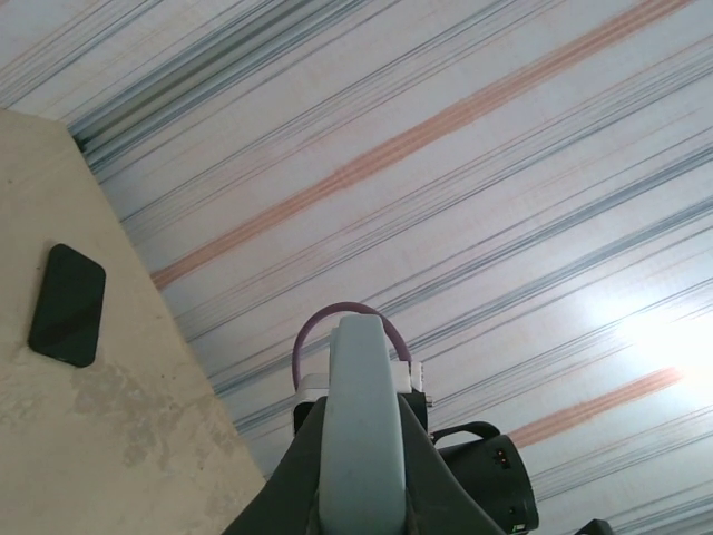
[INFO] the dark handset span across: 7.3 centimetres
